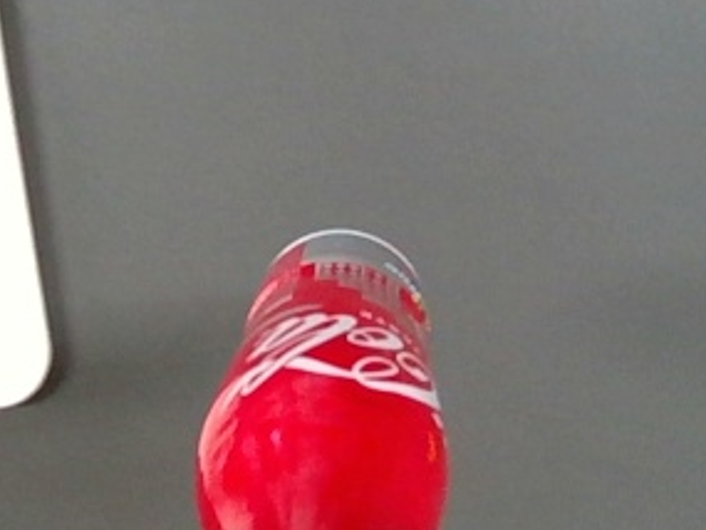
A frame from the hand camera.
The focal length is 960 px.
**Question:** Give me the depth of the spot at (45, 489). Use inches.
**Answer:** around 21.8 in

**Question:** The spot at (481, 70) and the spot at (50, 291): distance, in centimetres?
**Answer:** around 26.7 cm

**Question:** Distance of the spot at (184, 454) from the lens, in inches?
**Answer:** around 21.6 in

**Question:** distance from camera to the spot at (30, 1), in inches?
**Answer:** around 20.1 in

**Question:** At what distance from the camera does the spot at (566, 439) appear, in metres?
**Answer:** around 0.544 m

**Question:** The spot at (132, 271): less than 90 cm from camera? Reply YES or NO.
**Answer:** YES

